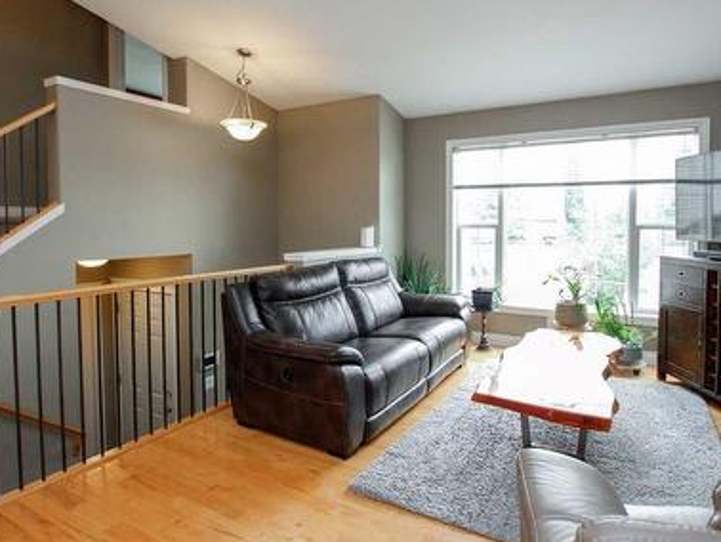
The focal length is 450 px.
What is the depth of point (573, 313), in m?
4.078
